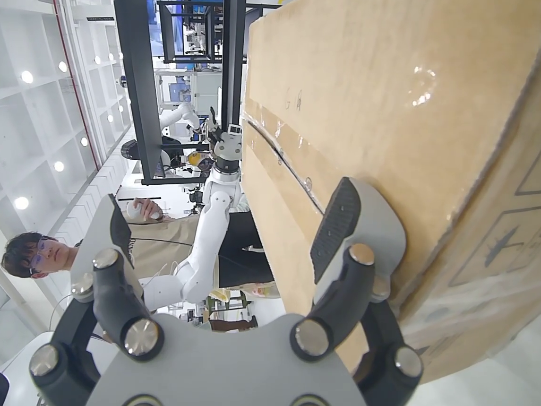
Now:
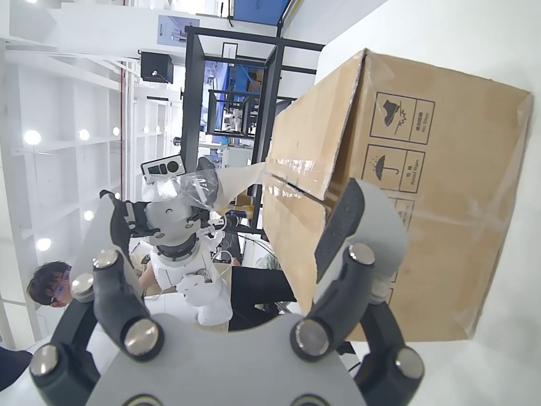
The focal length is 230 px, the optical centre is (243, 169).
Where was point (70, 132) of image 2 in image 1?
[10, 76]
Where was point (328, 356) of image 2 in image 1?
on the gripper
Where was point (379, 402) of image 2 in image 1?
on the gripper
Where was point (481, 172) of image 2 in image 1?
out of view
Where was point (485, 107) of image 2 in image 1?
out of view
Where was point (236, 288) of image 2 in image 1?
hidden
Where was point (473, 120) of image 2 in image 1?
out of view
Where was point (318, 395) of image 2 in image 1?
on the gripper
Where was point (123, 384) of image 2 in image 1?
on the gripper
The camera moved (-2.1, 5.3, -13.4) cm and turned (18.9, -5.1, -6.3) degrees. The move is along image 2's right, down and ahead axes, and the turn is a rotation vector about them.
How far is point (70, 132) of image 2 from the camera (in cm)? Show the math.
Same point in image 1: (10, 76)
Lens distortion: too large to triangulate
Depth ≈ 404.9 cm
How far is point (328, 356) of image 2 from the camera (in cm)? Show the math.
Same point in image 1: it moves with the camera, so can't triangulate
Depth ≈ 5.4 cm
